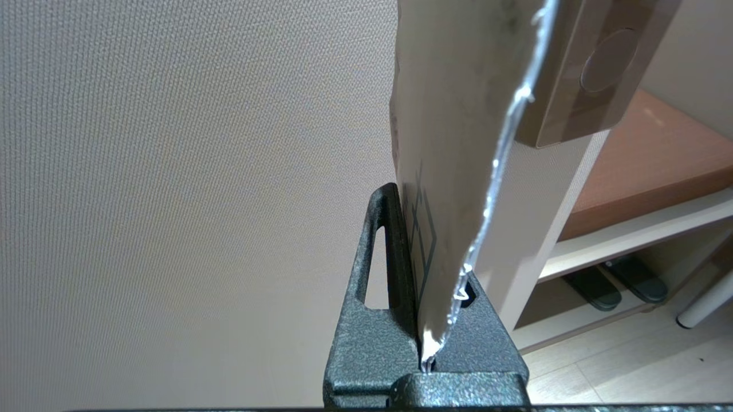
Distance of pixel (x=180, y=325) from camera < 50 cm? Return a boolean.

True

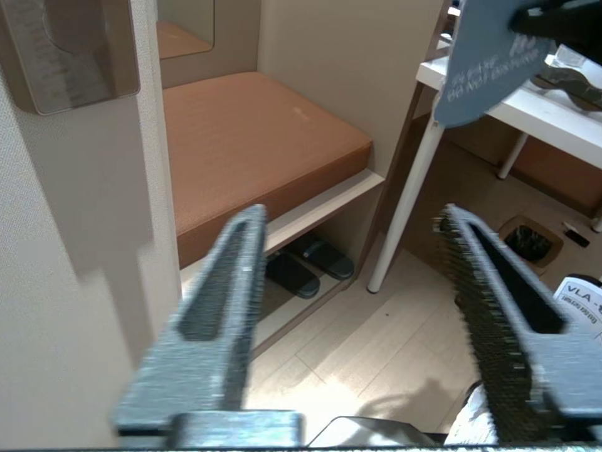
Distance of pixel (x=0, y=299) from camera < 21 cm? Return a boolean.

False

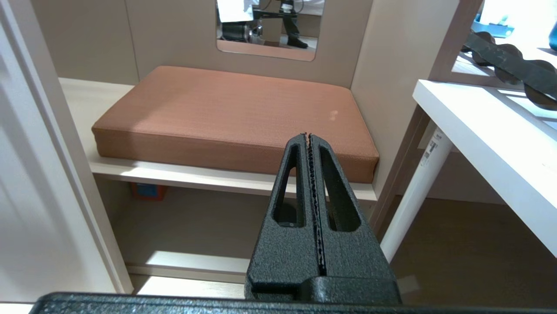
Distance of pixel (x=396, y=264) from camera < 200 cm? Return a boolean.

True

